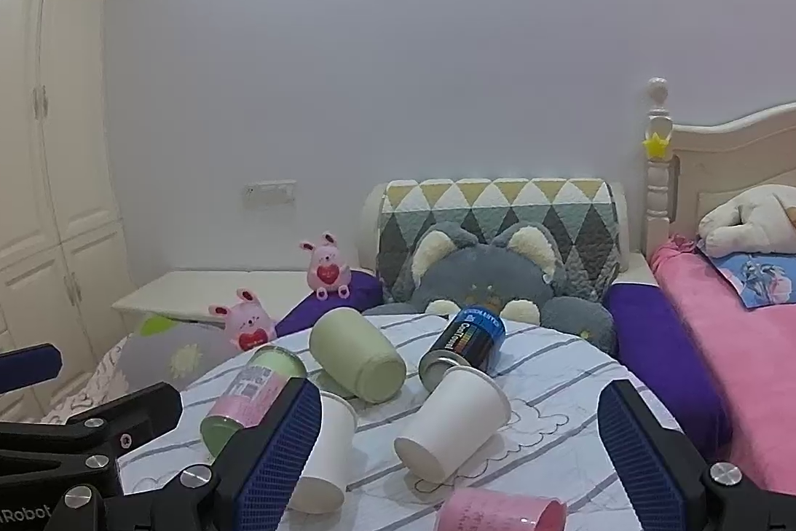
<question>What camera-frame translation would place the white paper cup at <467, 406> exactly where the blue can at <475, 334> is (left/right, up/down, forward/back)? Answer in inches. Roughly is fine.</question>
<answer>0in to the right, 2in up, 4in forward</answer>
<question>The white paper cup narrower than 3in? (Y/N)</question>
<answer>Y</answer>
